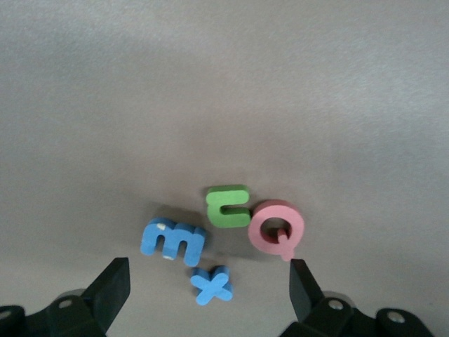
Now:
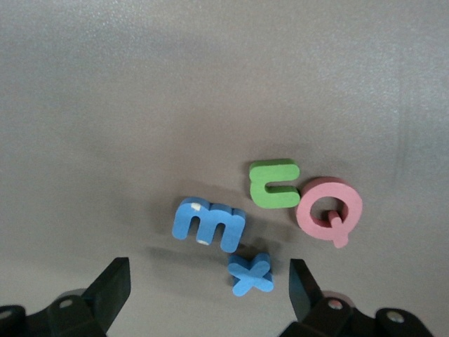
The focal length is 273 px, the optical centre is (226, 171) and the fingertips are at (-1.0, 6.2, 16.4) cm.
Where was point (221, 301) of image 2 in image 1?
[187, 310]
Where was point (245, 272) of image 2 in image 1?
[207, 283]
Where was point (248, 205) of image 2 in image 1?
[207, 224]
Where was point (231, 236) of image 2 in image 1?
[192, 252]
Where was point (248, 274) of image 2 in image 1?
[209, 285]
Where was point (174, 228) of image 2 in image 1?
[142, 245]
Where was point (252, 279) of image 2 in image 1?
[213, 290]
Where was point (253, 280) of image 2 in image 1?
[214, 291]
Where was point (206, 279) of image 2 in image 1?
[173, 290]
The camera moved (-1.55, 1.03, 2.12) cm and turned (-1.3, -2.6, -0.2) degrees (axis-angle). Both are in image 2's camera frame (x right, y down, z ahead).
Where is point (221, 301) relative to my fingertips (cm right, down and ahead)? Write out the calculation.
In image 1: (187, 310)
Lens distortion: small
With the camera's turn undone = (187, 310) rotated by (1.3, 2.6, 0.2) degrees = (199, 301)
Parallax in x = 199 - 221 = -22 px
Pixels from centre = 199 - 226 = -27 px
Depth = (focal length · move right - pixels from centre · move ahead) / parallax = (273 · (-1.55) - (-27) · 2.12) / (-22) = (-423.15 - (-57.24)) / (-22) = -365.91 / (-22) = 16.6 cm
Right of the camera = (x - centre x) · depth / focal length = (221 - 226) · 16.6 / 273 = -0.3 cm
Down from the camera = (y - centre y) · depth / focal length = (301 - 171) · 16.6 / 273 = 7.9 cm
Offset = (right, down, depth) - fingertips = (-0.3, 7.9, 16.6) - (-1.0, 6.2, 16.4) = (0.7, 1.7, 0.2) cm
Would the fingertips close on that exact spot? maybe
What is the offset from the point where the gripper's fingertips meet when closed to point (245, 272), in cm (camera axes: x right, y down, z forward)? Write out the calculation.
In image 1: (207, 283)
Lens distortion: small
With the camera's turn undone = (207, 283) rotated by (1.3, 2.6, 0.2) degrees = (219, 276)
Parallax in x = 219 - 245 = -26 px
Pixels from centre = 219 - 226 = -7 px
Depth = (focal length · move right - pixels from centre · move ahead) / parallax = (273 · (-1.55) - (-7) · 2.12) / (-26) = (-423.15 - (-14.84)) / (-26) = -408.31 / (-26) = 15.7 cm
Right of the camera = (x - centre x) · depth / focal length = (245 - 226) · 15.7 / 273 = 1.1 cm
Down from the camera = (y - centre y) · depth / focal length = (272 - 171) · 15.7 / 273 = 5.8 cm
Offset = (right, down, depth) - fingertips = (1.1, 5.8, 15.7) - (-1.0, 6.2, 16.4) = (2.1, -0.4, -0.7) cm
Would the fingertips close on that exact spot? maybe
